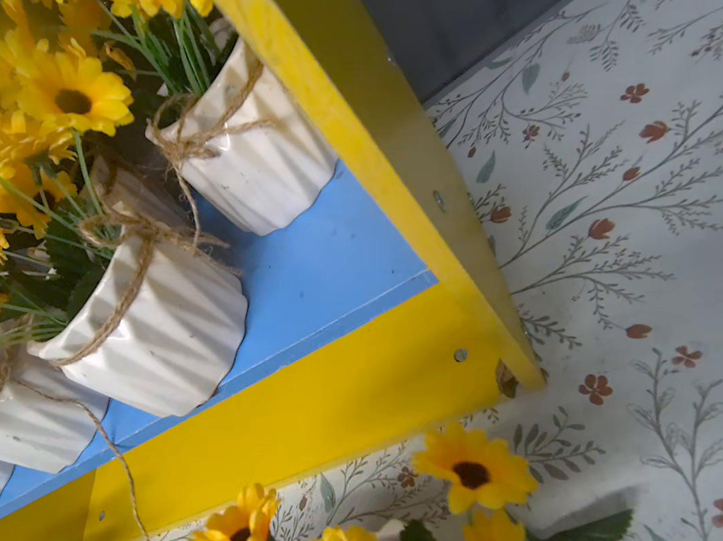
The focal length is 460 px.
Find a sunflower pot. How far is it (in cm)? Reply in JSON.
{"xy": [267, 171], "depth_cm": 25.2}
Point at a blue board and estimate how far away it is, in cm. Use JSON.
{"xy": [331, 270], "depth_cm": 24.3}
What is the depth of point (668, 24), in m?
0.343
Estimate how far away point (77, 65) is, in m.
0.175
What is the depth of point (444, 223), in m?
0.207
